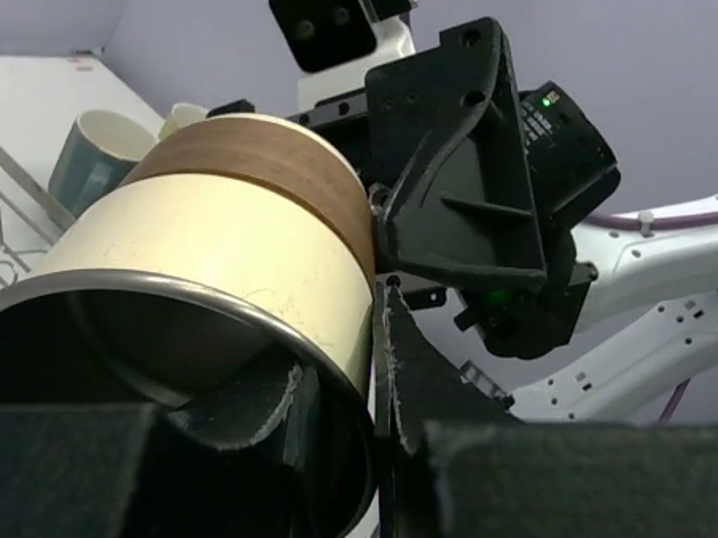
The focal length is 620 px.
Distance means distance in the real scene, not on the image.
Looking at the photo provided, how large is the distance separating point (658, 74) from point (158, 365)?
28.03 inches

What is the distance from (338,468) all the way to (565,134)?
8.80 inches

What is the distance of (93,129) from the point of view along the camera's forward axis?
593 millimetres

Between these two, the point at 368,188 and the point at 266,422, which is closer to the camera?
the point at 266,422

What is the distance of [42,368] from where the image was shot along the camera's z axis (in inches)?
5.40

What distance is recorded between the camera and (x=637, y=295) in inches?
15.32

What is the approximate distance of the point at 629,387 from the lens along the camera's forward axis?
0.491 metres

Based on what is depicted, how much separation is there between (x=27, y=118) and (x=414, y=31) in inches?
18.82

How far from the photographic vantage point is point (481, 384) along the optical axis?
86.4 centimetres

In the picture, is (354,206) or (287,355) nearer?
(287,355)

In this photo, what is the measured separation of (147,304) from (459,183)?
0.335 ft

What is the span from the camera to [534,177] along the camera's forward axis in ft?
0.986

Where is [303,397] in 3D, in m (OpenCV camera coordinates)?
(-0.008, 0.019, 0.095)

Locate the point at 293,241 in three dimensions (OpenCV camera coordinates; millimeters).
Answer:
(-13, -5, 121)

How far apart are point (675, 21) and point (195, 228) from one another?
73.2cm

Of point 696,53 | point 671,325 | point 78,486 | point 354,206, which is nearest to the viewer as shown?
point 78,486

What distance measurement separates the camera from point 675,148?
2.318ft

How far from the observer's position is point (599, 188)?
1.029 feet

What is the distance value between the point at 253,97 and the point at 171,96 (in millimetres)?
147

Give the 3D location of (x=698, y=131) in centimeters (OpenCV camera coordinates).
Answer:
(39.5, -16.0, 69.2)

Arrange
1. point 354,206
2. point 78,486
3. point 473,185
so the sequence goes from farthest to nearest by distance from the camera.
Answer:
point 473,185 > point 354,206 > point 78,486

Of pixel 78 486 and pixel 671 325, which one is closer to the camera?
pixel 78 486

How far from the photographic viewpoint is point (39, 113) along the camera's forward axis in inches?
29.02
